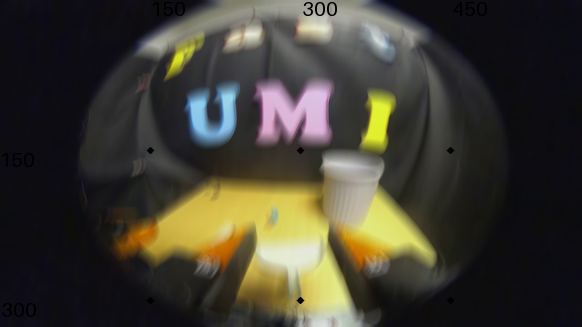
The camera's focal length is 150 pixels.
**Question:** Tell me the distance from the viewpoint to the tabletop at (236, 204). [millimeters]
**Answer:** 657

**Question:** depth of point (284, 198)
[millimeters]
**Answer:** 734

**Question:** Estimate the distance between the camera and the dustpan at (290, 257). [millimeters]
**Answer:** 363

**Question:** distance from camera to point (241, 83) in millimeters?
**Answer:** 577

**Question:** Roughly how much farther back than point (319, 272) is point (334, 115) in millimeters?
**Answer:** 358

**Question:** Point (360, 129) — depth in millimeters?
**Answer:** 682

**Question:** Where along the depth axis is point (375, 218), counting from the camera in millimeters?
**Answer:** 530

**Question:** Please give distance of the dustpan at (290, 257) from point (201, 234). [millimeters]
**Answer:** 345

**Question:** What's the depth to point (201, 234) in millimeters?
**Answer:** 422

